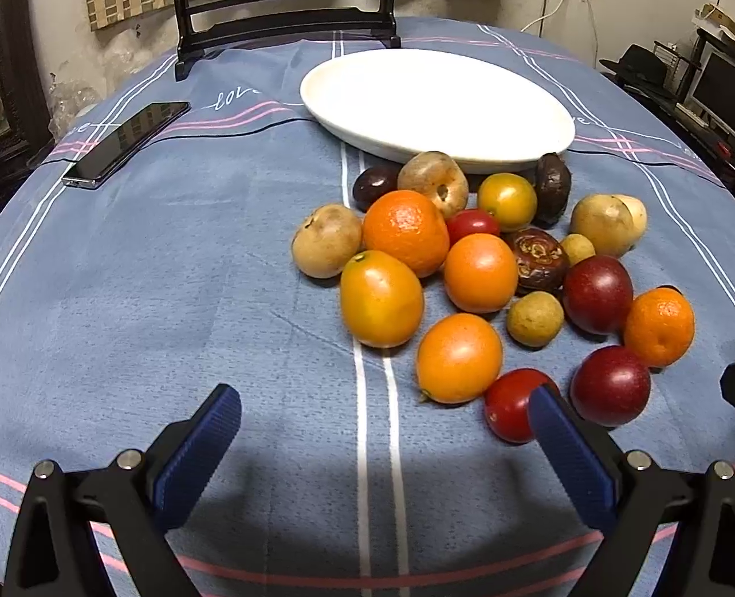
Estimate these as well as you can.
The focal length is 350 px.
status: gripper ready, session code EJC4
Input: How much distance separates the camera from the white plate at (435, 99) (inches)?
Output: about 12.5 in
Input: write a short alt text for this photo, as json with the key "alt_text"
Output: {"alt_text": "colorful round fruits piled on a blue tablecloth near an empty white dish, with a gripper's two fingers in the foreground"}
Input: What's the length of the vector from the phone at (125, 142) to the white plate at (435, 99) (inches)?
Output: about 12.9 in
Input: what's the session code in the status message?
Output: it's EJC4
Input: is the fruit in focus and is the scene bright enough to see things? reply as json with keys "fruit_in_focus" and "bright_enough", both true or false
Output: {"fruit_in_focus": true, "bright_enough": true}
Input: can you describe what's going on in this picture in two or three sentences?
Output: a pile of round fruits in orange, red, yellow and brown sits on a table covered with a blue striped cloth, in front of an empty white oval dish. a dark phone lies off to the left, and a dark chair stands at the far side of the table. two gripper fingers with blue pads reach in from the bottom of the view.
